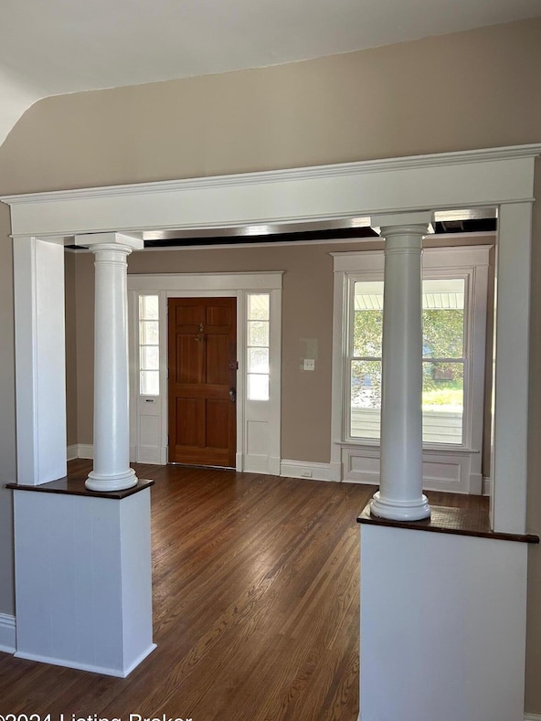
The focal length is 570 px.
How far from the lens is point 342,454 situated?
603 cm

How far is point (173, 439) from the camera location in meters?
6.81

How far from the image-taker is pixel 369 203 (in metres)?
2.31

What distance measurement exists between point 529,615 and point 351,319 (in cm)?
407

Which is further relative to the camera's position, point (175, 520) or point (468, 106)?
point (175, 520)

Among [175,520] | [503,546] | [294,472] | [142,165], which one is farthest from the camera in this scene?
[294,472]

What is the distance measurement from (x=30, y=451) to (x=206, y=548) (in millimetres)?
1797

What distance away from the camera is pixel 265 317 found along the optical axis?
20.8 ft

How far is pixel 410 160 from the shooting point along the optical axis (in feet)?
7.30

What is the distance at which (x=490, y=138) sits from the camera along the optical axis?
2167mm

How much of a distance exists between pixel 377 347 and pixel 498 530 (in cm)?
381

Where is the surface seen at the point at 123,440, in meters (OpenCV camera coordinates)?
(-0.74, 0.40, 2.85)

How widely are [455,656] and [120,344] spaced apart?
2034 millimetres

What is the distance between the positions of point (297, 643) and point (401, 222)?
2.18m

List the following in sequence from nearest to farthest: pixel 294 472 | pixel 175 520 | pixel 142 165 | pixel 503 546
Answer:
pixel 503 546, pixel 142 165, pixel 175 520, pixel 294 472

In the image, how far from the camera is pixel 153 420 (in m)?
6.86

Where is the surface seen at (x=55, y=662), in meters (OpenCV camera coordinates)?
(-1.07, 1.51, 2.82)

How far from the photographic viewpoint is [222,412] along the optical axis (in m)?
6.59

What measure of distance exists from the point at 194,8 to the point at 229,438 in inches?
197

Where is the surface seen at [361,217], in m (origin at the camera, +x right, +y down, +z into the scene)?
(0.38, -0.59, 2.36)

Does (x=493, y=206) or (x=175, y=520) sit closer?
(x=493, y=206)

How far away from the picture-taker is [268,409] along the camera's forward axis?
20.8 ft
